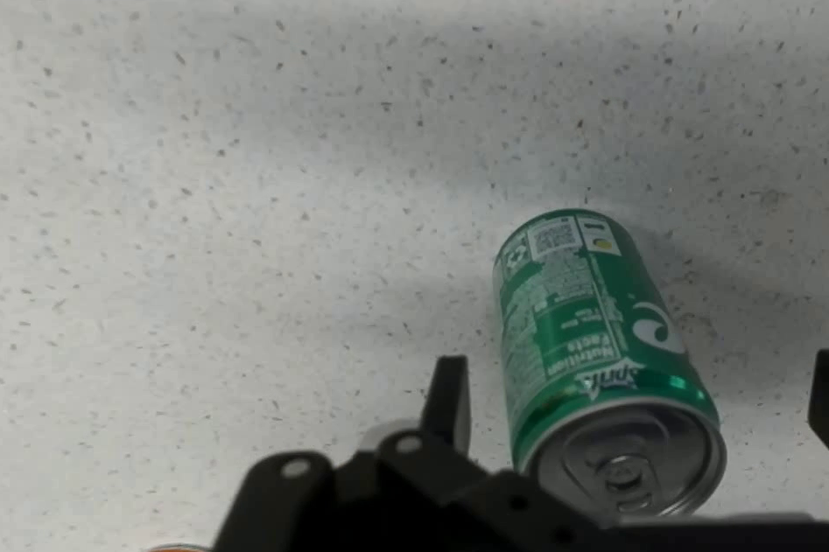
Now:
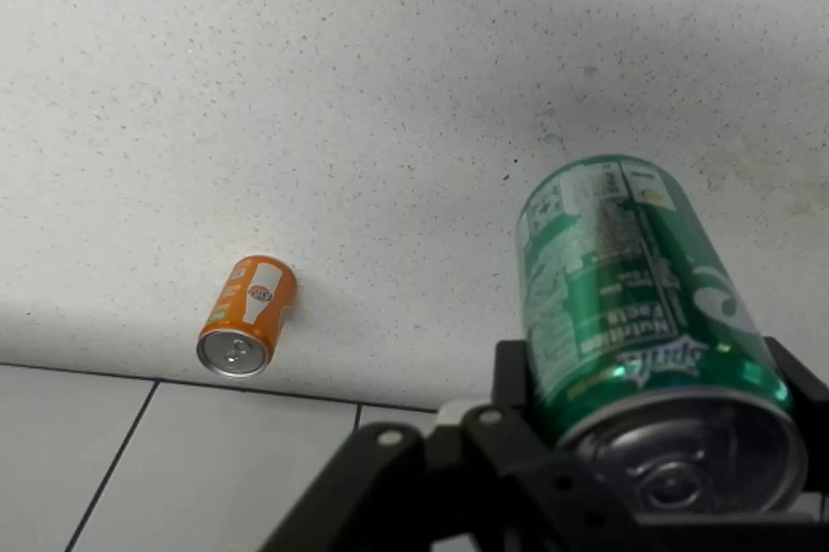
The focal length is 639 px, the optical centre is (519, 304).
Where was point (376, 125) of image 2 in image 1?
[354, 332]
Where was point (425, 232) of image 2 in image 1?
hidden
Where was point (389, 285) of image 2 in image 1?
out of view
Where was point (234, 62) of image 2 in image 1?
[47, 253]
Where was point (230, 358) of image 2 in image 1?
out of view
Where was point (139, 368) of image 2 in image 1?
out of view
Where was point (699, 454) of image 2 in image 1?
moved
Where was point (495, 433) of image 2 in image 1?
on the gripper
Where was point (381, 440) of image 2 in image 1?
on the gripper
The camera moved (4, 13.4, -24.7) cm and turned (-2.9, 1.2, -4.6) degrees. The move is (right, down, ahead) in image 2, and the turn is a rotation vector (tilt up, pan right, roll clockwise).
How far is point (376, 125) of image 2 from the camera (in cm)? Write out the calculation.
Match in image 1: (354, 332)
Lens distortion: small
Without the rotation = (354, 332) rotated by (2.9, -1.2, 4.6) degrees = (339, 286)
Shift in y = 286 - 125 = 161 px
Pixels from centre = 286 - 304 = -18 px
Depth = (focal length · move down - pixels from centre · move ahead) / shift = (639 · 13.4 - (-18) · (-24.7)) / 161 = (8562.6 - 444.6) / 161 = 8118 / 161 = 50.4 cm
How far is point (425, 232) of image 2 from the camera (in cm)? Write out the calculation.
Match in image 1: hidden, so can't triangulate
Depth ≈ 56.6 cm
